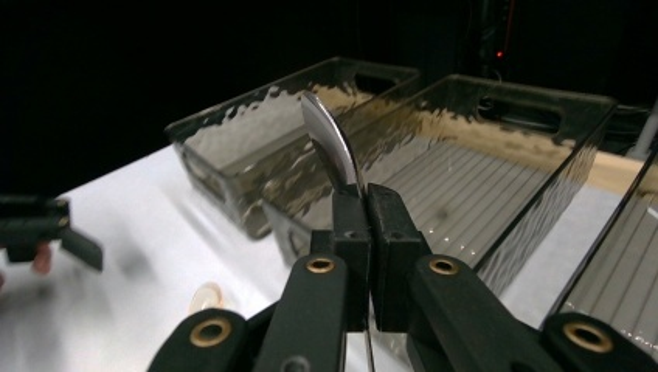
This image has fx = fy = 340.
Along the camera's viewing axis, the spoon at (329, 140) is 12.0 centimetres out.
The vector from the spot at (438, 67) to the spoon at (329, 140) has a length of 136.7 centimetres.
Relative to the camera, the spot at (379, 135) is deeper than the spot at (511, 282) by 8.5 centimetres.
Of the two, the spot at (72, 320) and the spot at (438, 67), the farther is the spot at (438, 67).
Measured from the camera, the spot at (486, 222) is 28.7 centimetres away.
